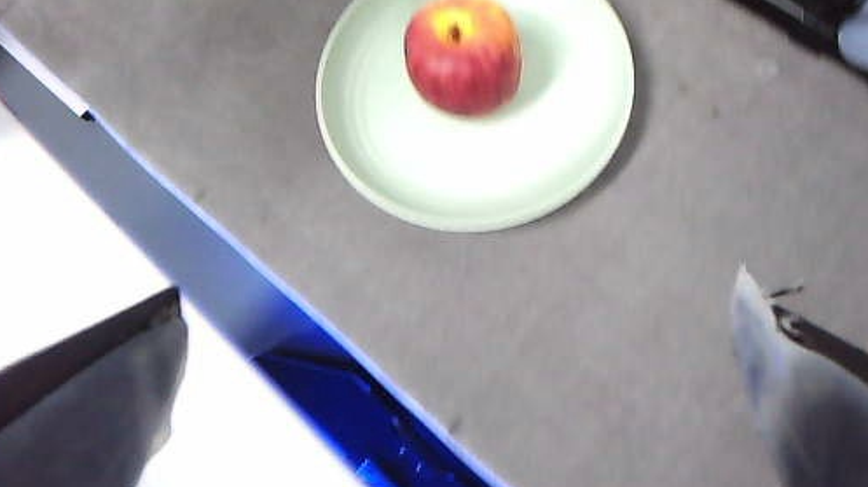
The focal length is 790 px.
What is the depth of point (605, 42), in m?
0.501
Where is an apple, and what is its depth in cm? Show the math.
Pixel: (460, 39)
Edge pixels: (406, 54), (519, 54)
Size in pixels = 519 − 406 = 113 px
Physical size ≈ 6.6 cm
Depth = focal length × physical size ÷ size in pixels = 790 × 6.6 ÷ 113 = 46.1 cm
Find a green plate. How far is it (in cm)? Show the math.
Pixel: (432, 168)
Edge pixels: (316, 89), (633, 89)
Size in pixels = 633 − 316 = 317 px
Physical size ≈ 19.8 cm
Depth = focal length × physical size ÷ size in pixels = 790 × 19.8 ÷ 317 = 49.3 cm
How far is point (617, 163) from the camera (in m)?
0.489
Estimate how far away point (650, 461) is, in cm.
42.4
